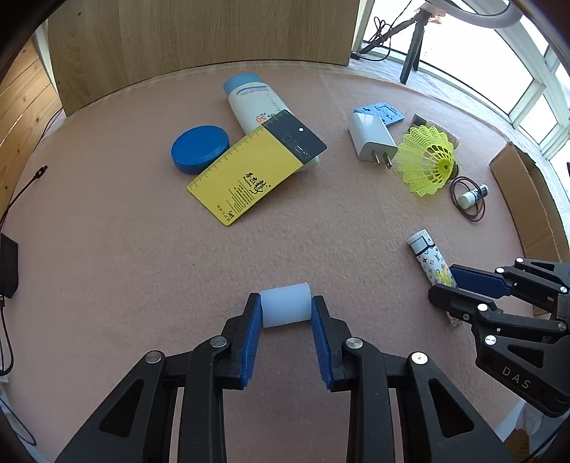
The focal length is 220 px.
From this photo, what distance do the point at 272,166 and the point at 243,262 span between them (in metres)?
0.069

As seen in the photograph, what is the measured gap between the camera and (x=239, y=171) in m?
0.149

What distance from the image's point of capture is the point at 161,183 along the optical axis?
0.509 feet

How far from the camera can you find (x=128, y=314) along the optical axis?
11.5 centimetres

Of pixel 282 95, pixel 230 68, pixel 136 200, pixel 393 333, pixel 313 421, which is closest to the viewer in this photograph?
pixel 313 421

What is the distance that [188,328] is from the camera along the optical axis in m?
0.118

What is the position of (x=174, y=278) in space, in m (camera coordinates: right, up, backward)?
(-0.073, -0.023, -0.129)

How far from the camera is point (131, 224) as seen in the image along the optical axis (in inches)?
5.49

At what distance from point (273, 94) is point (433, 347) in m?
0.257

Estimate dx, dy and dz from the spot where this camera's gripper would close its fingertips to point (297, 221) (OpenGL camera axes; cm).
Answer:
(0.8, 5.0, -2.2)

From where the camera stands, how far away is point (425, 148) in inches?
6.00

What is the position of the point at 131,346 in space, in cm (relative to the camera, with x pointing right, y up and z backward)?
(-10.4, -6.9, -10.7)

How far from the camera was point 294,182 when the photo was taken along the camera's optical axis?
0.540 ft

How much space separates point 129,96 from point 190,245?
0.973 feet

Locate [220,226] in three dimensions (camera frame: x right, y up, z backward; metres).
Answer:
(-0.045, 0.011, -0.145)

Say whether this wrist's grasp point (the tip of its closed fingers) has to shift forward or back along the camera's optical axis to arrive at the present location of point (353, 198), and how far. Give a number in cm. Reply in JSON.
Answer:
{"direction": "forward", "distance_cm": 3.4}

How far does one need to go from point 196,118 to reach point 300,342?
227 mm

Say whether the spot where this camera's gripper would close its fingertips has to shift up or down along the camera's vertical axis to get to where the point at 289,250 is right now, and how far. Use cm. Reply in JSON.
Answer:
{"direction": "up", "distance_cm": 3.0}

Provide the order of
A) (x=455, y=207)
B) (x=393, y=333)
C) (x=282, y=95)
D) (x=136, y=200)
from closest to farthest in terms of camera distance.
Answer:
1. (x=393, y=333)
2. (x=136, y=200)
3. (x=455, y=207)
4. (x=282, y=95)

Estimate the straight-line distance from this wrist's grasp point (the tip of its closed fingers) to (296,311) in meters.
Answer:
0.013

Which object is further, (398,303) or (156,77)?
(156,77)

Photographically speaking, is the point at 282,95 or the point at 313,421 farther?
the point at 282,95

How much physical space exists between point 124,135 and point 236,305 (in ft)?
0.749

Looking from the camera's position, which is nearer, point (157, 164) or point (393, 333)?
point (393, 333)

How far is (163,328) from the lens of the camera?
0.380 ft

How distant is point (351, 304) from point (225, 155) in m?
0.139

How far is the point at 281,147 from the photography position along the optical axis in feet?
0.490
